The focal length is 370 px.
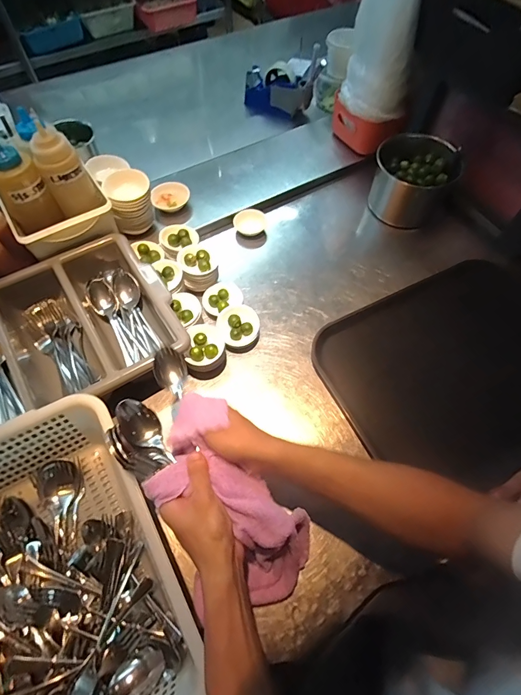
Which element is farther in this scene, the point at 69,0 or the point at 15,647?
the point at 69,0

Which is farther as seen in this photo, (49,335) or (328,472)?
(49,335)

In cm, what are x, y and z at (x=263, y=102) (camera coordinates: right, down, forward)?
(0.7, -68.0, 102.0)

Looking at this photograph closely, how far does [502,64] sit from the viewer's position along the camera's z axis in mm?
607

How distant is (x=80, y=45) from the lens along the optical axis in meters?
1.79

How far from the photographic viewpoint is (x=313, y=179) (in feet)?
2.83

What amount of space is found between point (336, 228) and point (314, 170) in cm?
17.3

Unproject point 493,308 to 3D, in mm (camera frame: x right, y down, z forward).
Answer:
(443, -75, 696)

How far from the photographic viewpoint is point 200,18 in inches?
77.46

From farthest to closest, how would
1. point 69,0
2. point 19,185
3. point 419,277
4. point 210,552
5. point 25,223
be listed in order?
point 69,0
point 419,277
point 25,223
point 19,185
point 210,552

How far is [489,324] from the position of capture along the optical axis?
0.72m

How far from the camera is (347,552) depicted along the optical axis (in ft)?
1.75

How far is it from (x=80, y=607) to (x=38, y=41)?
2291 millimetres

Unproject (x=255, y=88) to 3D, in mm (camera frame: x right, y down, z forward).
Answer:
(-15, -705, 998)

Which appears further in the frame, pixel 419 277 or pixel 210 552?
pixel 419 277

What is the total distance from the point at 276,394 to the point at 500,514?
36.6cm

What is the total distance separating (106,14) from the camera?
1770 mm

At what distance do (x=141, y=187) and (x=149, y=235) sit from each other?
0.11 metres

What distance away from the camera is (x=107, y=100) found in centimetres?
207.7

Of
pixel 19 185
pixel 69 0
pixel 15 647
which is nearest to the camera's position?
pixel 15 647

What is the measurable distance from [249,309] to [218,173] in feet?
1.33

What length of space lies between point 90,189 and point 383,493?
0.67 m

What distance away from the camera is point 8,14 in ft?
5.20
